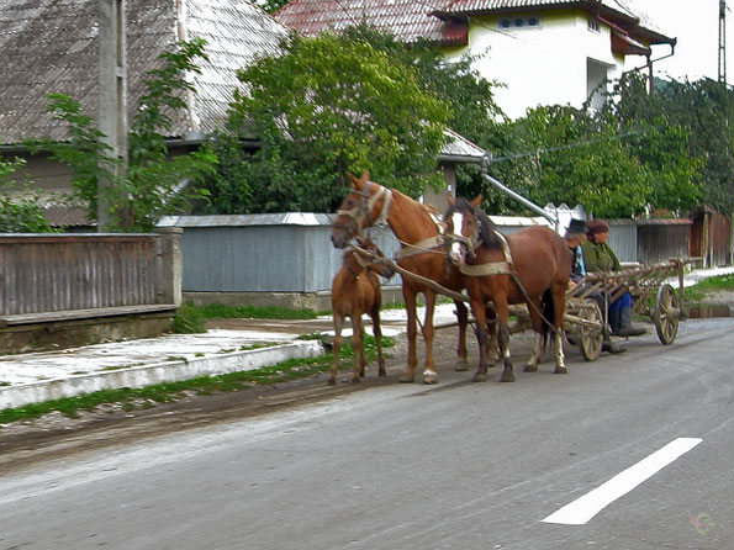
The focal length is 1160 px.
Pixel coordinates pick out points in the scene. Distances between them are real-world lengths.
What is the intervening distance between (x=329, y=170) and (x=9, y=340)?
984cm

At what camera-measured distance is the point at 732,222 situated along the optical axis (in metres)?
50.0

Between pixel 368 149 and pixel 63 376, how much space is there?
11.0m

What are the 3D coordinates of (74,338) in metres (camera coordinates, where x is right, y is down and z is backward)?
(-3.86, 0.84, -15.29)

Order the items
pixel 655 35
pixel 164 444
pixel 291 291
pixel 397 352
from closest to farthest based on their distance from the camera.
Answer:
pixel 164 444
pixel 397 352
pixel 291 291
pixel 655 35

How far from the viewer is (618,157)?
3553 cm

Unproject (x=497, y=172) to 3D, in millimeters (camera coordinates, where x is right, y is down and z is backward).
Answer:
(3747, -2952, -33186)

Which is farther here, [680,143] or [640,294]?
[680,143]

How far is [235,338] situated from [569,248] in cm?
503

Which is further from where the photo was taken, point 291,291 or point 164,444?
point 291,291

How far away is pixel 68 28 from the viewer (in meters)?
28.3

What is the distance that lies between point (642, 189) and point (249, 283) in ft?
54.4

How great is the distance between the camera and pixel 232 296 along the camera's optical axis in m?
22.8

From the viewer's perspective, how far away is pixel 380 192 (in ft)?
41.5

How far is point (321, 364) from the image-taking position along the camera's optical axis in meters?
15.5

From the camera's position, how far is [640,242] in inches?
1626

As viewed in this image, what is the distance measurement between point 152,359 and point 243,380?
3.69 feet

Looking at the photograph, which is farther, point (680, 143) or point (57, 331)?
point (680, 143)

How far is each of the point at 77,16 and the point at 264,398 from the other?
63.0ft

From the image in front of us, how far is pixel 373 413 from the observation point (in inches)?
420

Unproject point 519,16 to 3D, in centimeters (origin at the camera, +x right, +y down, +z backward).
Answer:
(582, -983, -4406)

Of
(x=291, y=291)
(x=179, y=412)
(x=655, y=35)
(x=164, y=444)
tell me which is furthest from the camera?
(x=655, y=35)

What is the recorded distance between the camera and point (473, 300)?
13.1 meters
